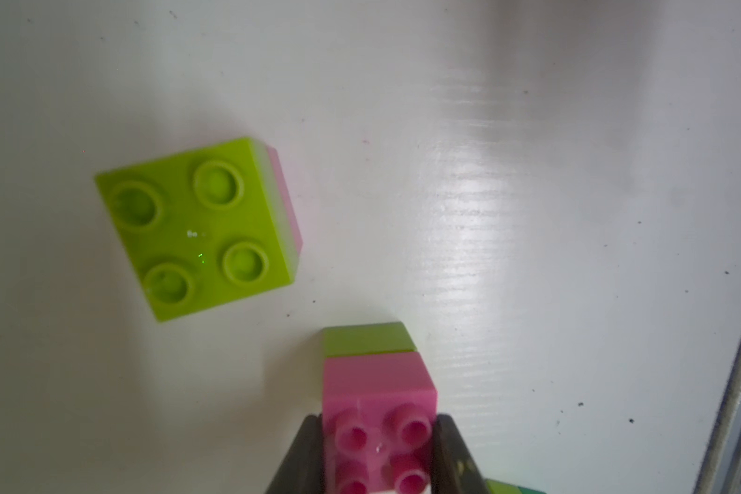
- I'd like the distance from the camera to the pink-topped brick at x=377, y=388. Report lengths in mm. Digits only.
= 85
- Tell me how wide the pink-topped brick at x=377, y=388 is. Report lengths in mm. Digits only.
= 29
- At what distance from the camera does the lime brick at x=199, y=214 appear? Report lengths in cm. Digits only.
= 6.5
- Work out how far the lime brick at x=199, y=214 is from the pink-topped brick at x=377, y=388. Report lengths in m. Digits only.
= 0.059
